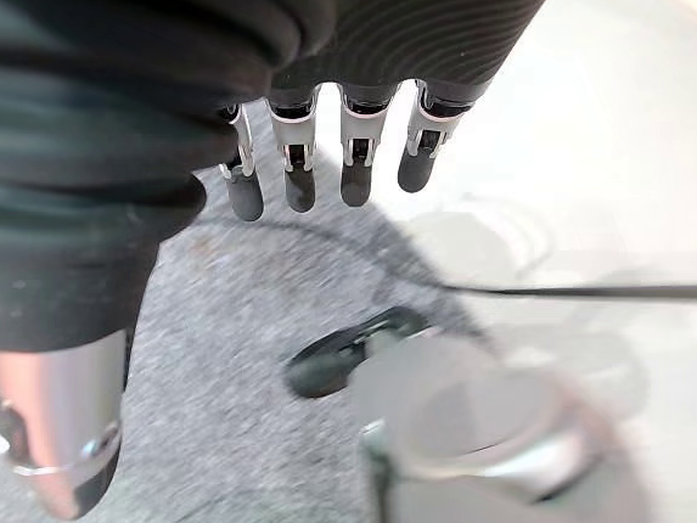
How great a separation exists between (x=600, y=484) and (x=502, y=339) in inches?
14.02

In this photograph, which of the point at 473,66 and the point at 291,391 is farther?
the point at 291,391

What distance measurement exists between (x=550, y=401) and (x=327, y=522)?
1.489 ft

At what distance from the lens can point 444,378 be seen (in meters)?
0.246

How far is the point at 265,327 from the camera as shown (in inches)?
20.79

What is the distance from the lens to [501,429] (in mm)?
203

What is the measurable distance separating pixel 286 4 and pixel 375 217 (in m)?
0.487

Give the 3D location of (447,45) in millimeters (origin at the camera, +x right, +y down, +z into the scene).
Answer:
(21, -46, 88)

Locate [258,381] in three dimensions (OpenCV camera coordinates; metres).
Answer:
(-0.126, 0.169, 0.525)

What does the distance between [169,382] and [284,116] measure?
0.494m

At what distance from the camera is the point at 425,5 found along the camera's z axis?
0.074m

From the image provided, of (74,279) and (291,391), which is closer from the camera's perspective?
(74,279)

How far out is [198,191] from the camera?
67 mm

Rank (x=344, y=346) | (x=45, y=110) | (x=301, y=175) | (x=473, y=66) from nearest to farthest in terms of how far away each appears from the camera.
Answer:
1. (x=45, y=110)
2. (x=473, y=66)
3. (x=301, y=175)
4. (x=344, y=346)

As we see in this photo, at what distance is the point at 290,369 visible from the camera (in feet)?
1.699

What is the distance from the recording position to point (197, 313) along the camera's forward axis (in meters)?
0.524

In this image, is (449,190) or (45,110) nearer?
(45,110)

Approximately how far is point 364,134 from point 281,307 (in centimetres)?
40.6

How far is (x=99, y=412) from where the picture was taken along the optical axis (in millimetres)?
60

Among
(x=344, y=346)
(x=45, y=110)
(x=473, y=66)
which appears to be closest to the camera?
(x=45, y=110)

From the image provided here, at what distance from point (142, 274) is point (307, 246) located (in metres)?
0.474

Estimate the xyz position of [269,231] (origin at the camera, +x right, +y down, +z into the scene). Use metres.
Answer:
(-0.110, -0.041, 0.531)

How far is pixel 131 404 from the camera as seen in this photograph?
517 millimetres
